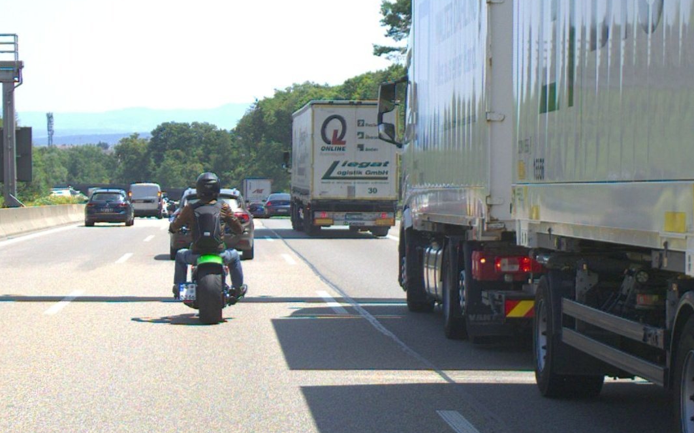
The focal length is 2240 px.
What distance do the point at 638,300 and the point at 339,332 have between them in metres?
9.05

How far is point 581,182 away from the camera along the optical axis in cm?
1464

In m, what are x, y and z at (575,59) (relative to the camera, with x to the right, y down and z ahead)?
(1.53, -1.05, 15.07)

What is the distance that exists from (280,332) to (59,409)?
334 inches

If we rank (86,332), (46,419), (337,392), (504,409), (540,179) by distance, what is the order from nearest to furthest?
(46,419)
(504,409)
(337,392)
(540,179)
(86,332)

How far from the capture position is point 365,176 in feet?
211

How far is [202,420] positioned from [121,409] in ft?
2.83

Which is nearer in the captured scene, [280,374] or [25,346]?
[280,374]

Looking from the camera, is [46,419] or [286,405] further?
[286,405]

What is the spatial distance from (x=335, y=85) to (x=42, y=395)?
1909 inches

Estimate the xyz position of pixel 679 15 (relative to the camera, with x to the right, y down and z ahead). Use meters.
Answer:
(1.69, -1.02, 11.51)

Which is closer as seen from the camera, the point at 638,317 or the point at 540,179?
the point at 638,317

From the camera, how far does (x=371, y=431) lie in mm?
13965

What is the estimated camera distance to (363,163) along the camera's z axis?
64.4 m

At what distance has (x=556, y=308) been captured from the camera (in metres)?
18.0

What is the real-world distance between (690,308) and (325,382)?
203 inches

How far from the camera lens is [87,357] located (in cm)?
1983

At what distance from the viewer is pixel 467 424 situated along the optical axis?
14479mm

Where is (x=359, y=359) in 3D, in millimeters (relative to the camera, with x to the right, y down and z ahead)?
(110, 1268, 19956)

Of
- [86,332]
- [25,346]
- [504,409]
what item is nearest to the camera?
[504,409]

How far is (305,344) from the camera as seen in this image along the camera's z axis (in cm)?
2185

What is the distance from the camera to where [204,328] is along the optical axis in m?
23.9

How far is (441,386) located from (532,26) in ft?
9.89
